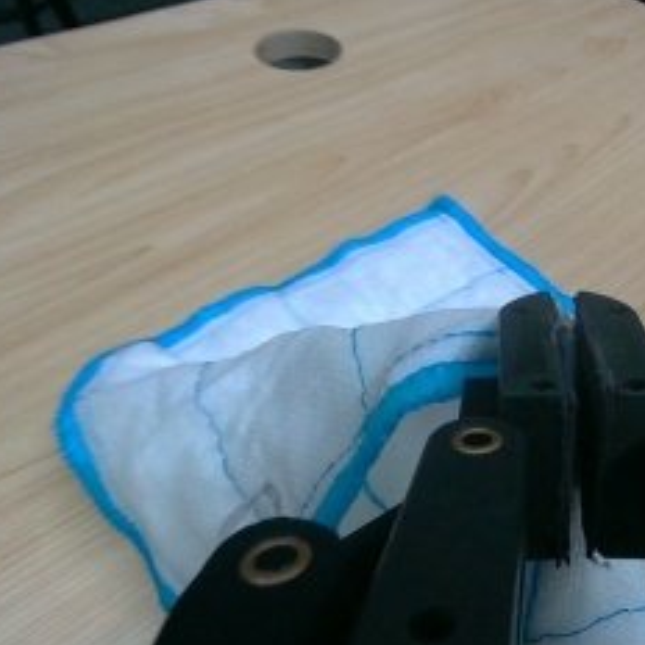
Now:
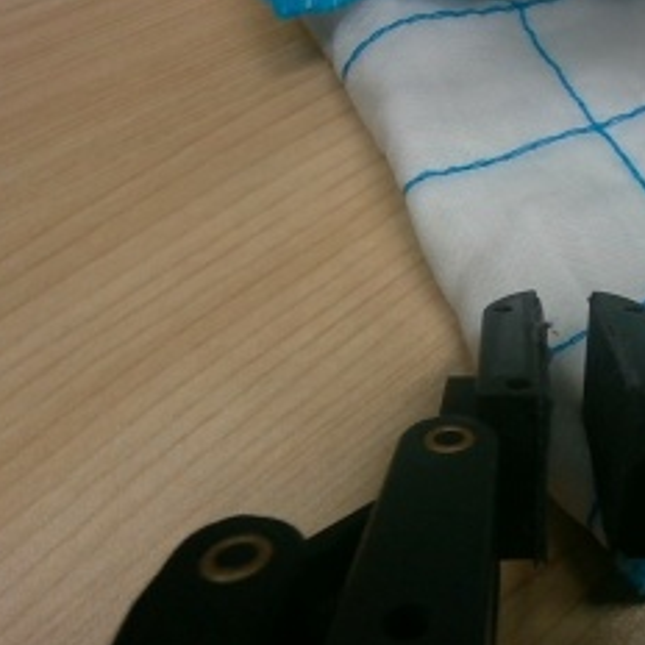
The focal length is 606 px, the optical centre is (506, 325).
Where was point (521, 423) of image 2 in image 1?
on the gripper
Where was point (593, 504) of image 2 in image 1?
on the gripper
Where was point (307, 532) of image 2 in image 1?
on the gripper
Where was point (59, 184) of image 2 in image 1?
out of view
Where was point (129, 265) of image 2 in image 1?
out of view
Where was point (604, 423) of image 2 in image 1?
on the gripper
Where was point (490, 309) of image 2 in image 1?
on the gripper
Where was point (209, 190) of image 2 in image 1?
out of view
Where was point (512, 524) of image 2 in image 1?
on the gripper
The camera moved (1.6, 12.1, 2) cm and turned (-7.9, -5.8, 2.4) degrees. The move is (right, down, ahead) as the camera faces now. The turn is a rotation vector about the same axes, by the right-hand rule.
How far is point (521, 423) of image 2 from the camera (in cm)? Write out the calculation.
In image 1: it moves with the camera, so can't triangulate
Depth ≈ 7.6 cm
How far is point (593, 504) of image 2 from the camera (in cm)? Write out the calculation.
In image 1: it moves with the camera, so can't triangulate
Depth ≈ 9.2 cm
